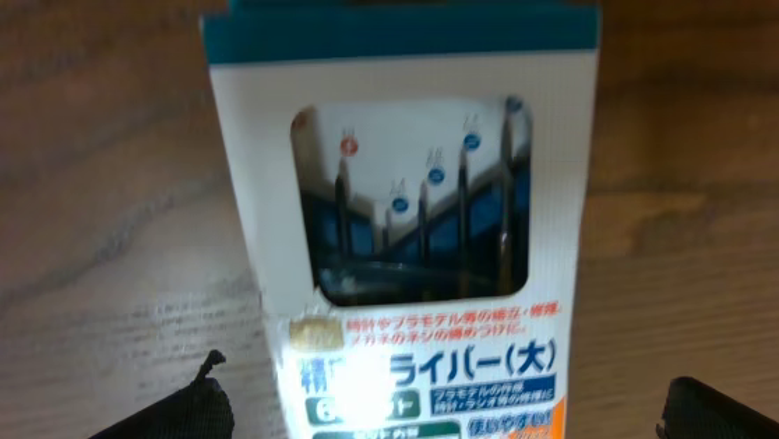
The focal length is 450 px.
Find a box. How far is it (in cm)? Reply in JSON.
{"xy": [479, 91], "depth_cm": 8.8}
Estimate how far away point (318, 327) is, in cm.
10.4
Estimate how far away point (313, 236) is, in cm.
9.8
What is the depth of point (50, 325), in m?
0.118
